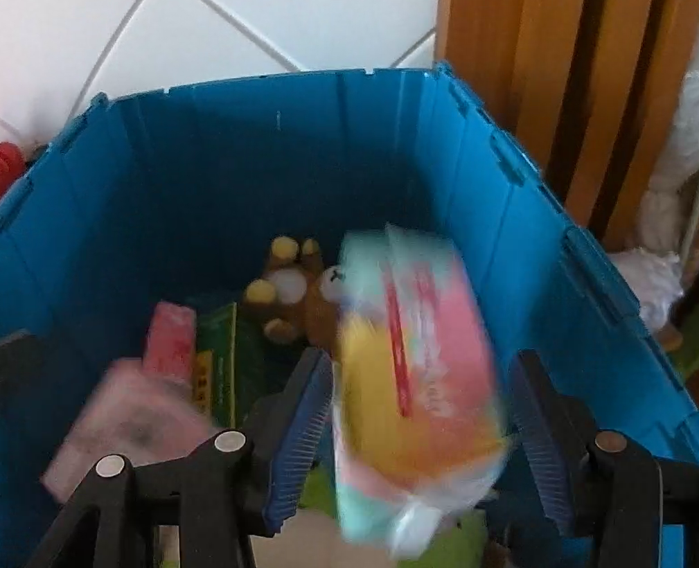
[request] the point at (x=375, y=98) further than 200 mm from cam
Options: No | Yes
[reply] Yes
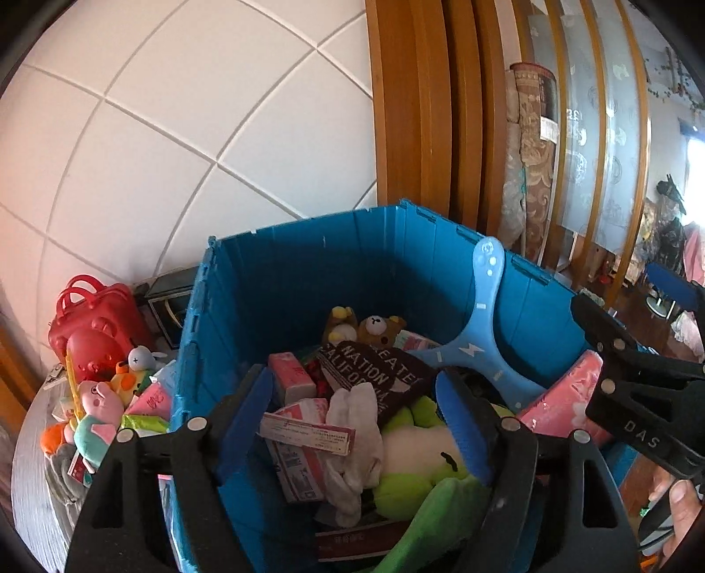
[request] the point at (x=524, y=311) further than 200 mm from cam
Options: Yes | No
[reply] Yes
